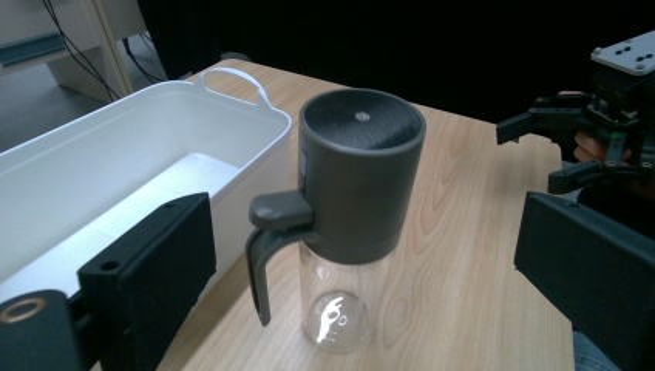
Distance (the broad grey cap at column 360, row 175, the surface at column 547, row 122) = 324 millimetres
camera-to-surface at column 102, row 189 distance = 338 millimetres
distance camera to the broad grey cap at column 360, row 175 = 134 millimetres
